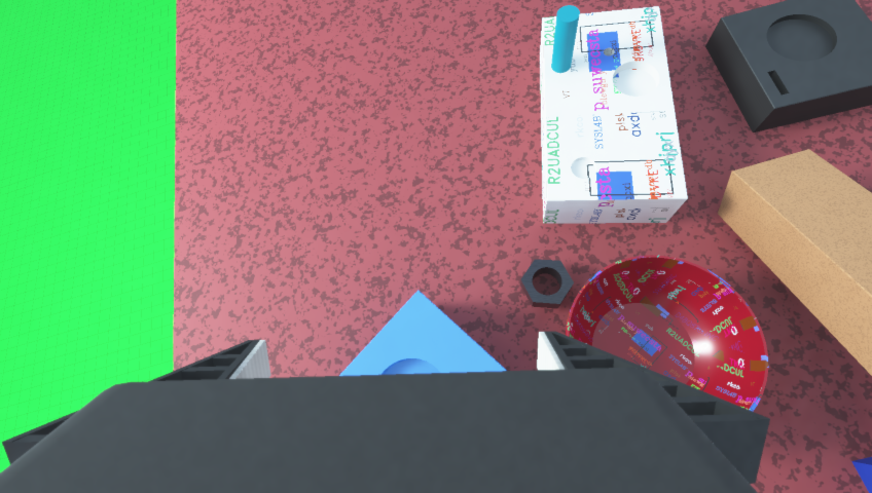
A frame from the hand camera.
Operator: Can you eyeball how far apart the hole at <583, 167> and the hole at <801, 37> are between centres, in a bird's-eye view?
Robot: 8 inches
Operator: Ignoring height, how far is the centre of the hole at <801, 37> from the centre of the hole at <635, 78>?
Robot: 5 inches
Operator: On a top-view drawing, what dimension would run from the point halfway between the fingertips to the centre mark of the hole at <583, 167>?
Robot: 7 inches
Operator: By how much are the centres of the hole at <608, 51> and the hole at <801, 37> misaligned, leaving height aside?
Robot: 6 inches
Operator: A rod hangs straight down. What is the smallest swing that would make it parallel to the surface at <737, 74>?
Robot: 0 degrees
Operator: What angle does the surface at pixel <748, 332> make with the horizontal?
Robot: 82 degrees
